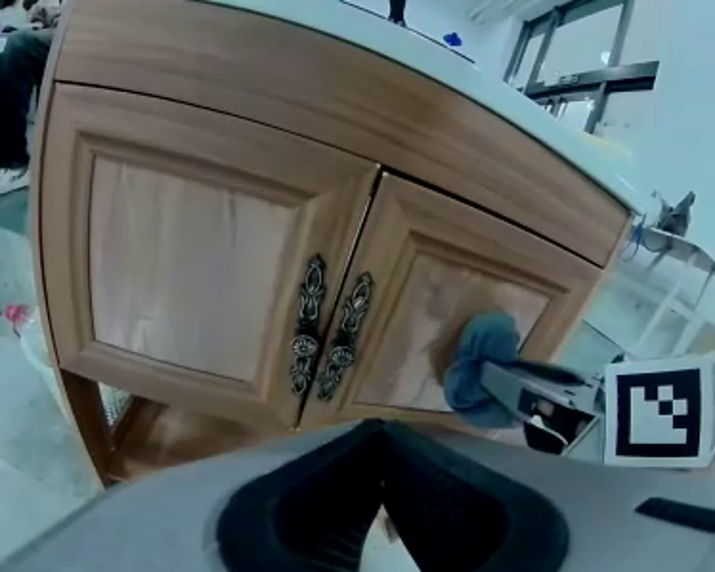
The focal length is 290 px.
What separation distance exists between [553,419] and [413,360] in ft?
0.475

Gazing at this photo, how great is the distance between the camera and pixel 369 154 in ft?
0.643

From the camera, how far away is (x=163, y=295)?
23.1 cm

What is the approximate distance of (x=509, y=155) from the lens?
20.5cm

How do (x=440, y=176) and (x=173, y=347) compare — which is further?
(x=173, y=347)

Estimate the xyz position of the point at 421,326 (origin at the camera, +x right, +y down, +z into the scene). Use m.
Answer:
(0.062, 0.039, 0.273)

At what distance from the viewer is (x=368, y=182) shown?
0.671 feet

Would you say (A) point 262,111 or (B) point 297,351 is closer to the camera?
(A) point 262,111

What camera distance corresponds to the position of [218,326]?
24.7 centimetres

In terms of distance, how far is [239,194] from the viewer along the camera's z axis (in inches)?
7.99

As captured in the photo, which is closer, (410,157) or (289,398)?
(410,157)

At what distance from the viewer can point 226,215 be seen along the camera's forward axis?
0.209 meters

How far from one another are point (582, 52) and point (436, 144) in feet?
16.448

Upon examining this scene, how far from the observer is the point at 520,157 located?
0.675ft

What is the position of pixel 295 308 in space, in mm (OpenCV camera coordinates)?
(-52, 19, 239)

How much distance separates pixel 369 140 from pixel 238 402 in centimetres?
27.4

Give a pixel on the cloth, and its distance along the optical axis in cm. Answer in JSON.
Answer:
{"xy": [473, 366], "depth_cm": 26.3}

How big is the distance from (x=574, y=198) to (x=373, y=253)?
0.201 metres
